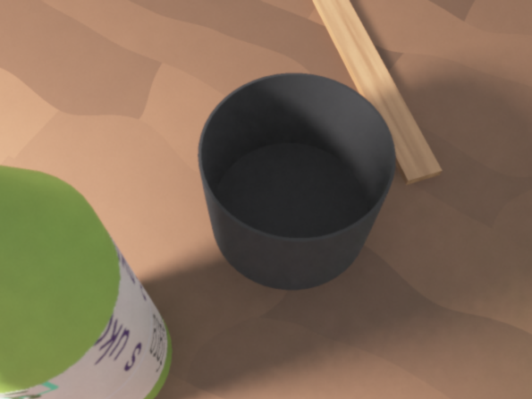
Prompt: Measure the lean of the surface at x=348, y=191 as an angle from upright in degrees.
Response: 90°

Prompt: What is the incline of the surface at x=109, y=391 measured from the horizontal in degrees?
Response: 90°

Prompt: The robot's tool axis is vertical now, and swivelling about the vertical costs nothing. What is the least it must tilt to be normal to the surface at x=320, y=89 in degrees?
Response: 90°

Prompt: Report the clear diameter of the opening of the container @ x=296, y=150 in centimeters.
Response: 8.1 centimetres

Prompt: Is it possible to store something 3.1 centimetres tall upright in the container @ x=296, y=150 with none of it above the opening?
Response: Yes

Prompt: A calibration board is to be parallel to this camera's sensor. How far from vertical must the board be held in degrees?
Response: 63°

